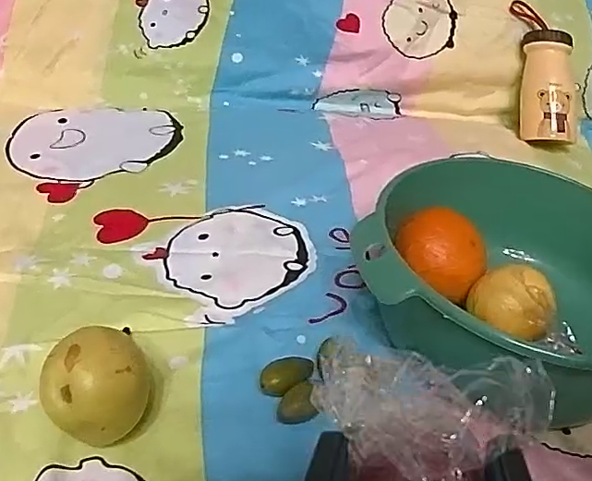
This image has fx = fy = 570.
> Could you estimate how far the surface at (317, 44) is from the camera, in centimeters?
61.1
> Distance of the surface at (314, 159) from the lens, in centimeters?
51.5
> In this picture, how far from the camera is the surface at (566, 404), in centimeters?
25.8
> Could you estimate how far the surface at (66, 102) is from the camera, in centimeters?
56.3
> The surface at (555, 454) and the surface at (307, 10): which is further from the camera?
surface at (307, 10)
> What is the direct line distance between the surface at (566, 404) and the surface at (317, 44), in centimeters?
48.1
